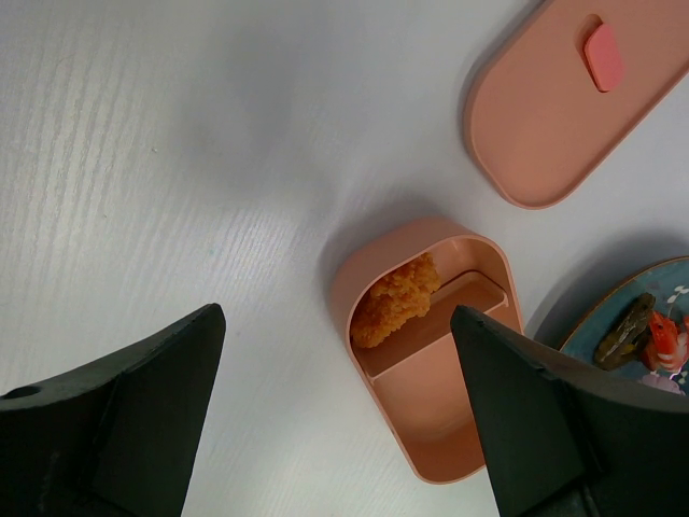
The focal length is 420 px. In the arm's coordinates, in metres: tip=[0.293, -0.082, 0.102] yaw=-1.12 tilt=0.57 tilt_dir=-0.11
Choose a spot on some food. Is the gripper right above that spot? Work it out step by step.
Food: pixel (398, 298)
Going straight down, the gripper lands at: (288, 236)
Error right in the image: about 0.051 m
Error up in the image: about -0.028 m
Image right, in the arm's axes = (cos(yaw), sin(yaw)) = (cos(-1.12), sin(-1.12)) = (0.436, -0.900)
Image up, in the arm's axes = (-sin(yaw), cos(yaw)) = (0.900, 0.436)
Move = error right * image right + error up * image up = 0.051 * (0.436, -0.900) + (-0.028) * (0.900, 0.436) = (-0.003, -0.058) m
Target = tip + move = (0.293, -0.082) + (-0.003, -0.058) = (0.290, -0.140) m
Distance to move = sqrt((-0.003)^2 + (-0.058)^2) = 0.058 m
Lined up (within 0.02 m)? 0.058 >= 0.02, so no
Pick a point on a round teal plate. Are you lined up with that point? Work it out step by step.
Round teal plate: pixel (665, 280)
Going straight down, the gripper lands at: (288, 236)
Error right in the image: about 0.289 m
Error up in the image: about -0.058 m
Image right, in the arm's axes = (cos(yaw), sin(yaw)) = (cos(-1.12), sin(-1.12)) = (0.436, -0.900)
Image up, in the arm's axes = (-sin(yaw), cos(yaw)) = (0.900, 0.436)
Move = error right * image right + error up * image up = 0.289 * (0.436, -0.900) + (-0.058) * (0.900, 0.436) = (0.074, -0.285) m
Target = tip + move = (0.293, -0.082) + (0.074, -0.285) = (0.367, -0.367) m
Distance to move = sqrt(0.074^2 + (-0.285)^2) = 0.294 m
Lined up (within 0.02 m)? 0.294 >= 0.02, so no
